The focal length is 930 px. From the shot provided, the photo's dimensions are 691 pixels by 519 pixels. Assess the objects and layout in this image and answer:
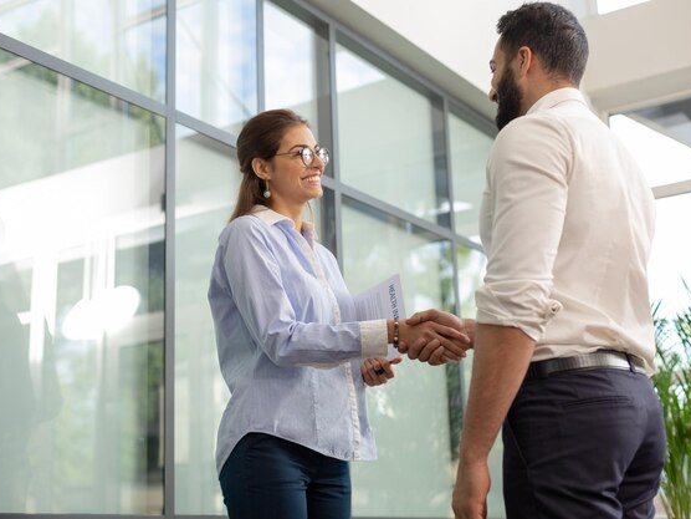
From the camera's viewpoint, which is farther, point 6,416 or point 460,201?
point 460,201

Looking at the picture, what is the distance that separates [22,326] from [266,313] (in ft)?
4.07

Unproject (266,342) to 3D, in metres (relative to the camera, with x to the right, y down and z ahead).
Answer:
(-0.15, 0.16, 1.81)

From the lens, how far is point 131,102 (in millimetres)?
3258

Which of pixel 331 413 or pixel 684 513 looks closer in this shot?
pixel 331 413

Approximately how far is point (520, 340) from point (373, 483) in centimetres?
306

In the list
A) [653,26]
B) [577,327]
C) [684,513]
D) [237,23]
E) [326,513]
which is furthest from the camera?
[653,26]

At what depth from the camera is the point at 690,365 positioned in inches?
211

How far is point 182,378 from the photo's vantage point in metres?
3.28

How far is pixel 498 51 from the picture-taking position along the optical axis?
1713 millimetres

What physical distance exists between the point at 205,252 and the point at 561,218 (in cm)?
227

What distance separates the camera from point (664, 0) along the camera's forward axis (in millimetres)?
6356

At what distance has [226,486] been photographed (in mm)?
1804

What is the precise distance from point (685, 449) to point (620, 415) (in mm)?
4165

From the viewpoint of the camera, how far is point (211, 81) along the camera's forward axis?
3715 mm

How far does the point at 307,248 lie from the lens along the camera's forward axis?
2097mm

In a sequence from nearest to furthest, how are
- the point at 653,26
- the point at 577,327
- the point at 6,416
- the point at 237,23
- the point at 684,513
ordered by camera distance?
the point at 577,327 < the point at 6,416 < the point at 237,23 < the point at 684,513 < the point at 653,26

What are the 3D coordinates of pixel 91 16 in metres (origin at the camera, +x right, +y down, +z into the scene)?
(-0.88, -0.84, 3.20)

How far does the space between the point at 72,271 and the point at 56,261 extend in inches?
2.8

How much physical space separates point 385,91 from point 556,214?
12.2ft

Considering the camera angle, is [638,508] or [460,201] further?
[460,201]

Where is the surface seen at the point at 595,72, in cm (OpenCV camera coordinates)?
(179, -133, 665)

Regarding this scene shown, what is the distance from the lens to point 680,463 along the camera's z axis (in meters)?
5.19
